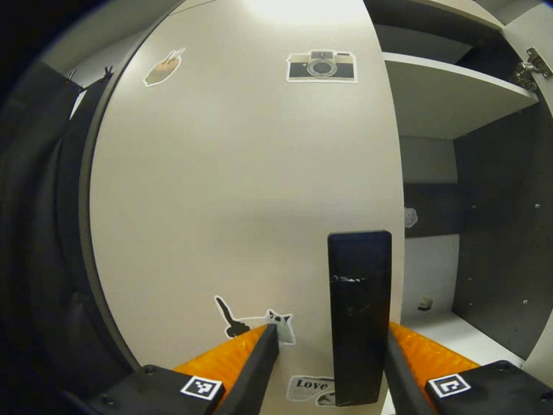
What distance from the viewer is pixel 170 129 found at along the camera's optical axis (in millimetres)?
157

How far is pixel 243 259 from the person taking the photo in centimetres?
14.6

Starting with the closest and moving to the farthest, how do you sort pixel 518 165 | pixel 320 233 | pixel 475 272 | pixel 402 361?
pixel 402 361 < pixel 320 233 < pixel 518 165 < pixel 475 272

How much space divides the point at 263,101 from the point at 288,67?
1.44 inches

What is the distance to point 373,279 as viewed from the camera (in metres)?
0.096

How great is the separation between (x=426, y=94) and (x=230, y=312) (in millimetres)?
338

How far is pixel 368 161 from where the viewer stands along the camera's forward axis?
0.429ft

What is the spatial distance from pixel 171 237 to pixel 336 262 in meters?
0.118

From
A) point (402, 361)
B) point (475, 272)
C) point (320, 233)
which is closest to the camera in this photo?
point (402, 361)

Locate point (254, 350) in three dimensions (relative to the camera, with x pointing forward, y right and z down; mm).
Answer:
(109, -17, 89)

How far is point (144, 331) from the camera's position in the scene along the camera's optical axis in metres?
0.166

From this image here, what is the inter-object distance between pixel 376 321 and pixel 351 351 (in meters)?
0.026

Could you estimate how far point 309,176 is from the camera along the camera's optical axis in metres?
0.138

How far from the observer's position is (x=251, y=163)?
0.474 feet

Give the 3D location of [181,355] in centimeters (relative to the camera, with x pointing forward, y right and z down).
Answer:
(16.0, -9.6, 14.6)

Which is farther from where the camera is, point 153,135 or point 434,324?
point 434,324

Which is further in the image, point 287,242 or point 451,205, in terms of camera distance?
point 451,205

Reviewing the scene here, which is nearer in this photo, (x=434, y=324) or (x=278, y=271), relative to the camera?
(x=278, y=271)

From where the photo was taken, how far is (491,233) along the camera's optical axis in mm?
280

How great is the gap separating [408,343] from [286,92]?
19.0cm

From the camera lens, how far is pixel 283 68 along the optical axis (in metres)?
0.142

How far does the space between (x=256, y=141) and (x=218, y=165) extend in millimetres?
30

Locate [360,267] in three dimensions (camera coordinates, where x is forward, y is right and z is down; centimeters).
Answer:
(9.7, 3.7, 3.1)
